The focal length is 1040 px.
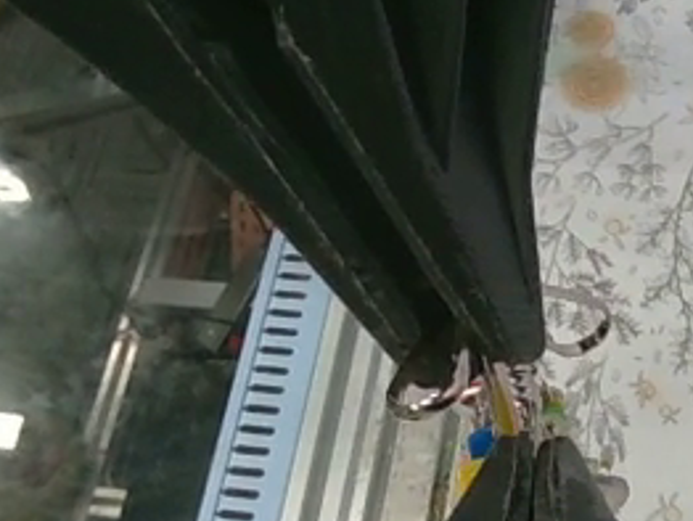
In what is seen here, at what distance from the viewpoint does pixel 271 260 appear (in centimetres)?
57.5

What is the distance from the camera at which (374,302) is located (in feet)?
0.517

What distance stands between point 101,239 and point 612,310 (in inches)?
11.18

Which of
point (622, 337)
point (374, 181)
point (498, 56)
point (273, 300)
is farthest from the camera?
point (273, 300)

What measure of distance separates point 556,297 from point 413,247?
391 mm

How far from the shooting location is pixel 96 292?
591 millimetres

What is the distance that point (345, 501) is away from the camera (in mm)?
499

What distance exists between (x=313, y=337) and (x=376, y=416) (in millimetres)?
57

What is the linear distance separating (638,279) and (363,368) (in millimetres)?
149

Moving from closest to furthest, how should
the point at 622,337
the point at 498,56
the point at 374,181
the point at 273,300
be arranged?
the point at 374,181 < the point at 498,56 < the point at 622,337 < the point at 273,300

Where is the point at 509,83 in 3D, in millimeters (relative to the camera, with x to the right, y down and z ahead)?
(27, -29, 170)

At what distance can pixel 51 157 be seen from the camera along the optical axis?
0.644m

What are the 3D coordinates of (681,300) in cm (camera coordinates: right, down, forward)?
(17.0, 2.0, 51.1)

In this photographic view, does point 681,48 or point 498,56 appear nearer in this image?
point 498,56

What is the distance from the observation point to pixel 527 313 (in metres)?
0.161

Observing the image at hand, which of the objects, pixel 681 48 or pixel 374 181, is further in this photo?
pixel 681 48

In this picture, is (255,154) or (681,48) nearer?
(255,154)

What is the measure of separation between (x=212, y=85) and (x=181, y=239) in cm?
45.8

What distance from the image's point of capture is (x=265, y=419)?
529mm

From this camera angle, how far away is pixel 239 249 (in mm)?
585

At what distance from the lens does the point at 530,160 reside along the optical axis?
6.73 inches

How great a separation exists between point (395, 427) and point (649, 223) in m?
0.172

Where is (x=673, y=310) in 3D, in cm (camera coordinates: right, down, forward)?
(16.5, 2.5, 50.9)
